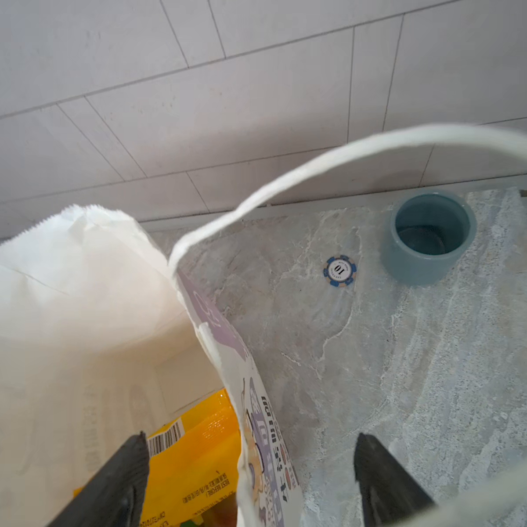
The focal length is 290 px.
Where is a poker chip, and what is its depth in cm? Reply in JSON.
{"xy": [340, 270], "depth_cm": 37.4}
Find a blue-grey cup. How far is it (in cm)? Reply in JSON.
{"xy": [429, 237], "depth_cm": 35.0}
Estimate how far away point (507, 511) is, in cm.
26.6
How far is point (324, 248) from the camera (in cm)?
39.1
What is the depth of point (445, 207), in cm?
30.8
